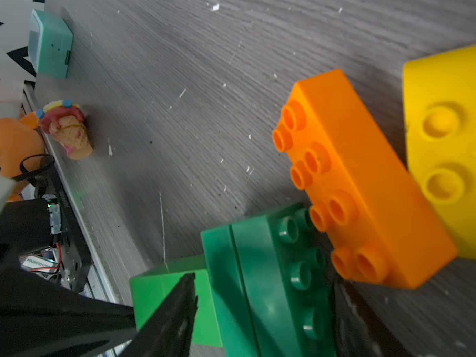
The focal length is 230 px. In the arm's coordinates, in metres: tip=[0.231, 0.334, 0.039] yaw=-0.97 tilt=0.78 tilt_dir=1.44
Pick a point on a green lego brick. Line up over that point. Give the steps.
Green lego brick: pixel (231, 303)
Where the gripper would land: (267, 284)
Offset right in the image ≈ -0.015 m
Offset up in the image ≈ -0.009 m
Image right, in the arm's axes = (cos(yaw), sin(yaw)) = (cos(-0.97), sin(-0.97)) = (0.565, -0.825)
Image up, in the arm's axes = (-sin(yaw), cos(yaw)) = (0.825, 0.565)
Move = offset right * image right + offset up * image up = -0.015 * (0.565, -0.825) + (-0.009) * (0.825, 0.565) = (-0.016, 0.007) m
Goal = tip + move = (0.231, 0.334) + (-0.016, 0.007) = (0.215, 0.341) m
Length of the move = sqrt((-0.016)^2 + 0.007^2) = 0.017 m
Lined up before moving (within 0.02 m)? 0.017 < 0.02, so yes
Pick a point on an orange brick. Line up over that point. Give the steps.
Orange brick: pixel (375, 215)
Where the gripper would land: (267, 284)
Offset right in the image ≈ 0.043 m
Offset up in the image ≈ 0.033 m
Image right, in the arm's axes = (cos(yaw), sin(yaw)) = (cos(-0.97), sin(-0.97)) = (0.565, -0.825)
Image up, in the arm's axes = (-sin(yaw), cos(yaw)) = (0.825, 0.565)
Move = offset right * image right + offset up * image up = 0.043 * (0.565, -0.825) + 0.033 * (0.825, 0.565) = (0.052, -0.017) m
Goal = tip + move = (0.231, 0.334) + (0.052, -0.017) = (0.283, 0.317) m
Length of the move = sqrt(0.052^2 + (-0.017)^2) = 0.055 m
Lined up before moving (within 0.02 m)? 0.055 >= 0.02, so no
